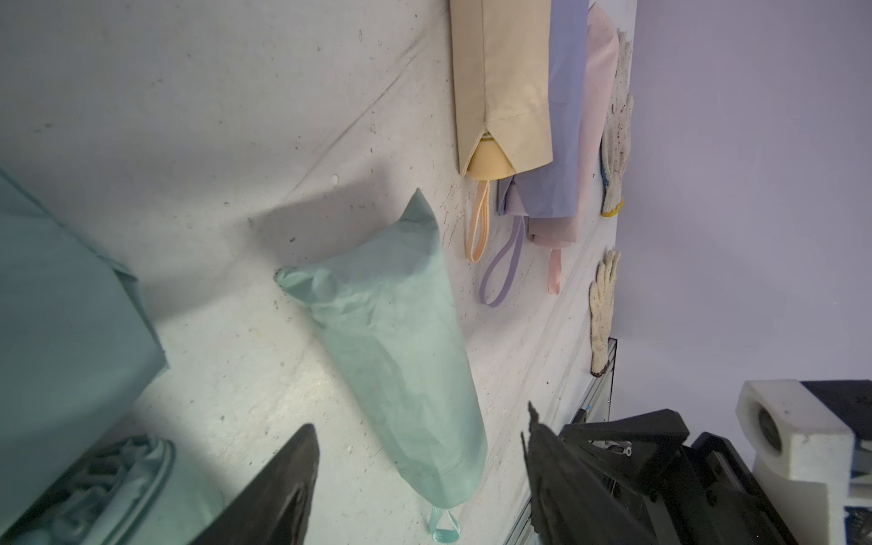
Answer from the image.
Operator: how much to nudge the hand left or right for the fabric seen at (80,347)
In cm, please.
Robot: left: 9.1
Operator: in my own camera frame should I move up or down so I'm pointing straight at the fabric seen at (80,347)
Robot: up
